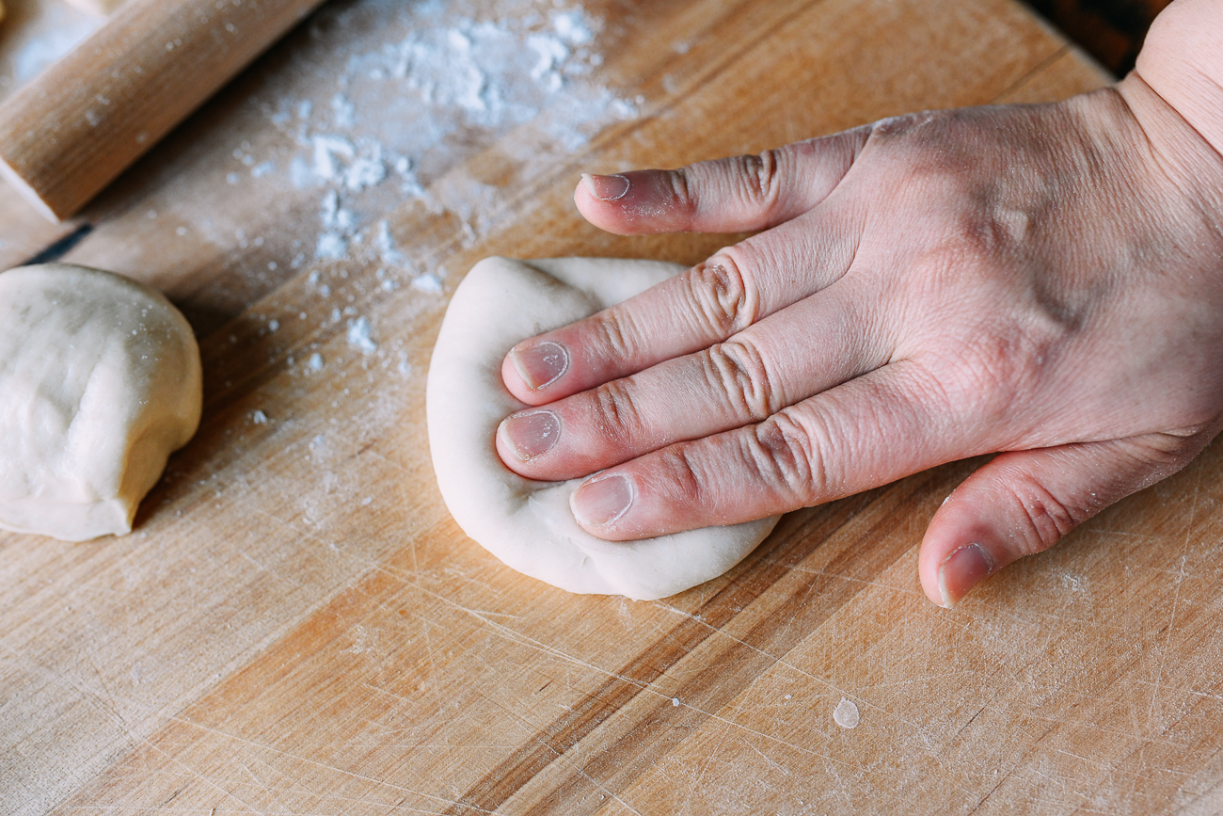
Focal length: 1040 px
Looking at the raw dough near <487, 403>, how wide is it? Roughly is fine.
Close to 0.07 metres.
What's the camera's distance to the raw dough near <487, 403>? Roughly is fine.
I'd estimate 0.21 metres.
